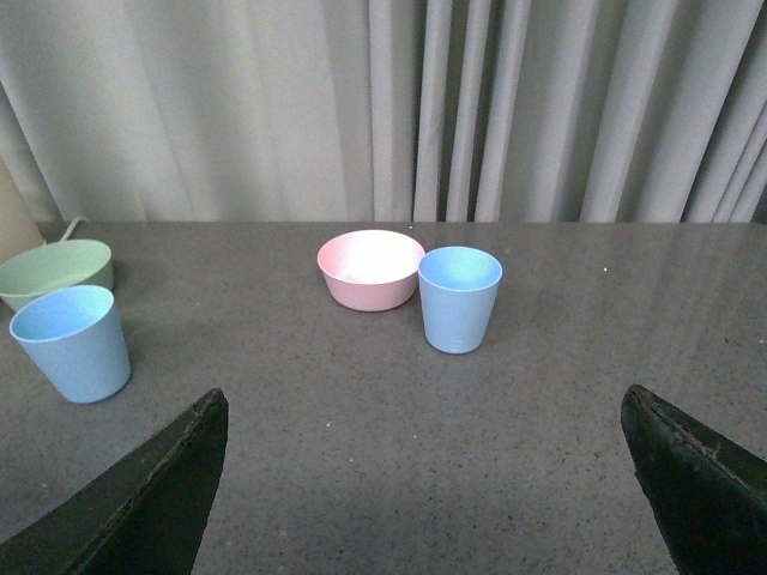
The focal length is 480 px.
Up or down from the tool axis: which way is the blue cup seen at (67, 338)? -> down
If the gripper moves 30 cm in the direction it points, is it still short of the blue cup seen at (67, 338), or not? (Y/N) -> N
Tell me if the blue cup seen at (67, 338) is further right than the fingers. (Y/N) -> N
